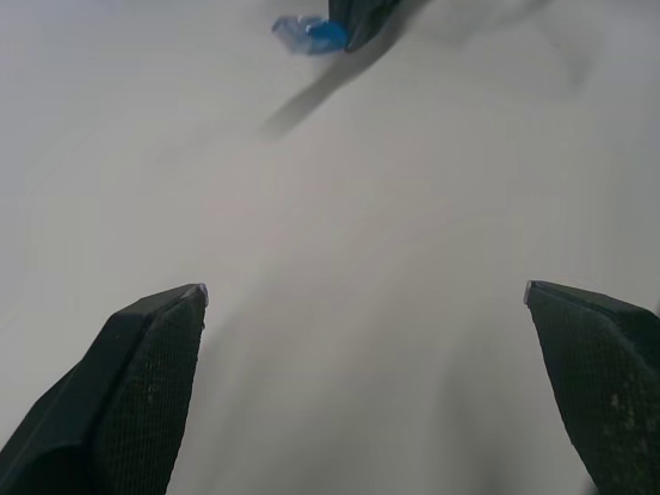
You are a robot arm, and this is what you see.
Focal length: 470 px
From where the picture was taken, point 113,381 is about 6.2 centimetres away.
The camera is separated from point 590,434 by 7.6 centimetres.
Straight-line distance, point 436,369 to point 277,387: 4.9 centimetres.
